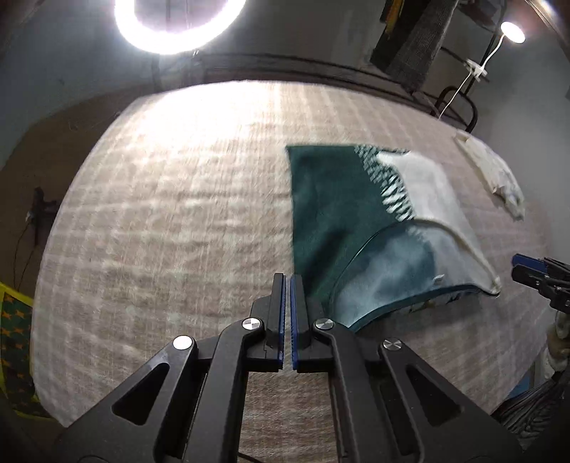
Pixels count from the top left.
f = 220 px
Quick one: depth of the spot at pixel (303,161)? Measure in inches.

10.7

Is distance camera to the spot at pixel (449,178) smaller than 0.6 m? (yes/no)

Yes.

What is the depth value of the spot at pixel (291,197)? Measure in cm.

24.6

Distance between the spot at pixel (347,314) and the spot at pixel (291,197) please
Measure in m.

0.140

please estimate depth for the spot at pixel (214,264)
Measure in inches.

7.9

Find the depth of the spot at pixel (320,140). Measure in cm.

30.5

